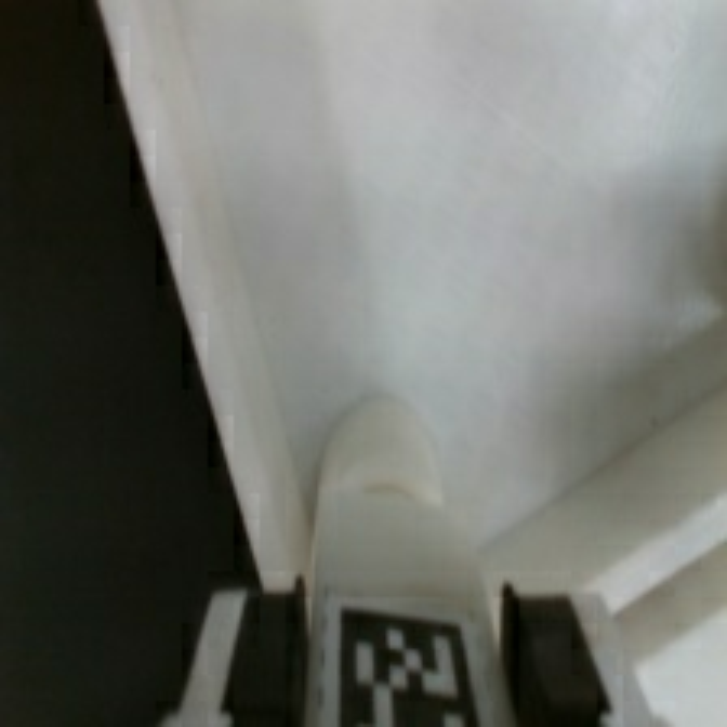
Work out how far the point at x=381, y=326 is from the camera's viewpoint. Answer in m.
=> 0.139 m
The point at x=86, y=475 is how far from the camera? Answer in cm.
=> 14.2 cm
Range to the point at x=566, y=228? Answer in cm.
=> 13.7 cm
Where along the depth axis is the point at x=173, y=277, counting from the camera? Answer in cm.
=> 13.6 cm
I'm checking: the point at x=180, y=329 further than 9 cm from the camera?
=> yes
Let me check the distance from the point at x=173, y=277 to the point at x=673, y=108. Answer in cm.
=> 13.3 cm
